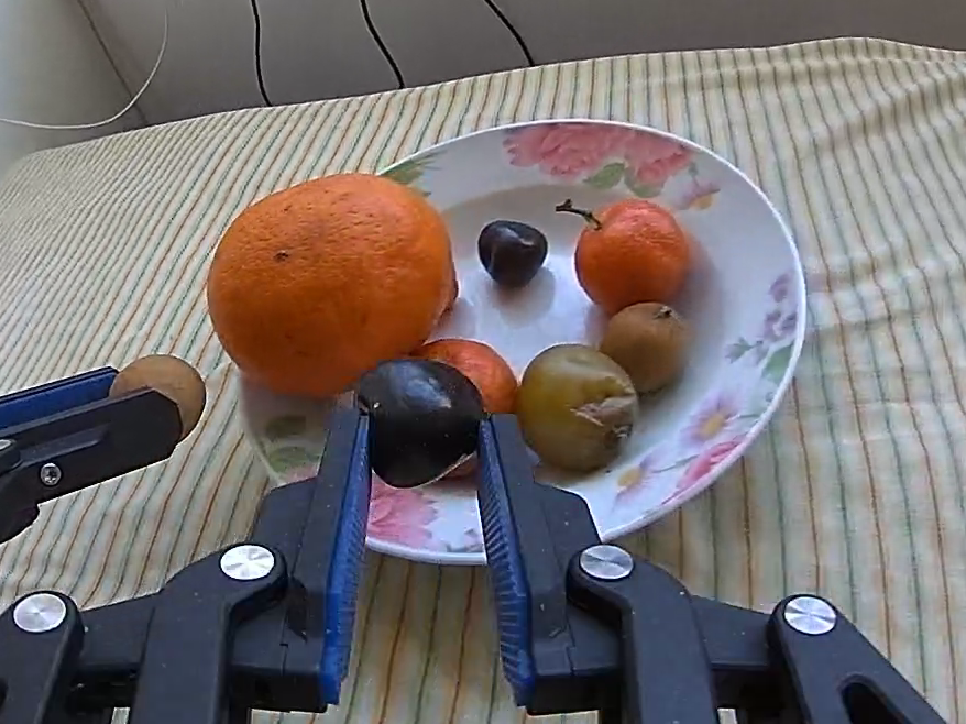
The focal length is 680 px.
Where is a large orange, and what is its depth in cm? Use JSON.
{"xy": [335, 274], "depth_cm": 16.6}
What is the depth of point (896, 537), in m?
0.132
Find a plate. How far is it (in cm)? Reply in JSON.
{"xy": [744, 288], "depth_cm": 18.4}
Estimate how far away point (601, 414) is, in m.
0.162
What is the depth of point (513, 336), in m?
0.223
